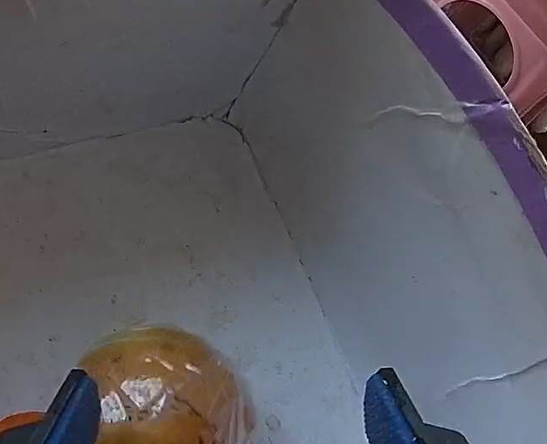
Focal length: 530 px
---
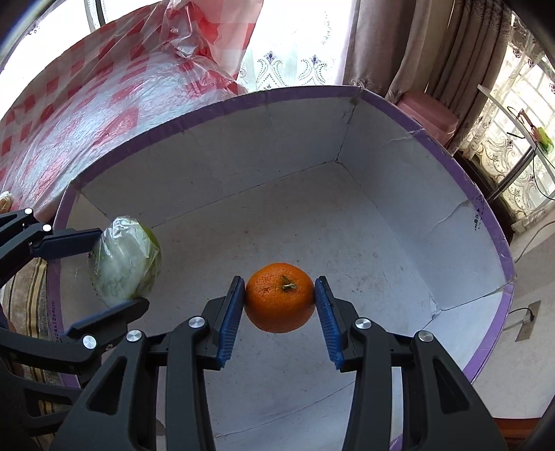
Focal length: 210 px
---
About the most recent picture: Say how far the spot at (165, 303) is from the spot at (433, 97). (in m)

roughly 1.487 m

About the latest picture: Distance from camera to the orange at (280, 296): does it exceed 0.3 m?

No.

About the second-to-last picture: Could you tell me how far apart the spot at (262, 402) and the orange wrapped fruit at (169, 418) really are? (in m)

I get 0.060 m.

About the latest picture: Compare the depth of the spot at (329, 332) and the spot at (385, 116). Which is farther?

The spot at (385, 116) is further away.

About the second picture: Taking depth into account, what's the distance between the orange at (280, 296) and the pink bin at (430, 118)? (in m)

Best guess: 0.952 m.

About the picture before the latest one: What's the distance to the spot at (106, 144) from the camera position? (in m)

The depth is 0.212 m.

